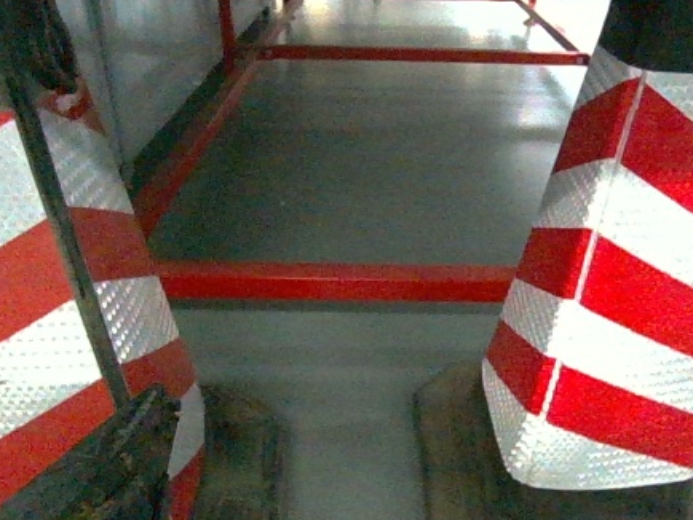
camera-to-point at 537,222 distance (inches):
25.2
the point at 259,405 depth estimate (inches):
32.4
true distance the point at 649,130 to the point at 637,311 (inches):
6.4
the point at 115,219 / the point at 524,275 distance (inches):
15.5
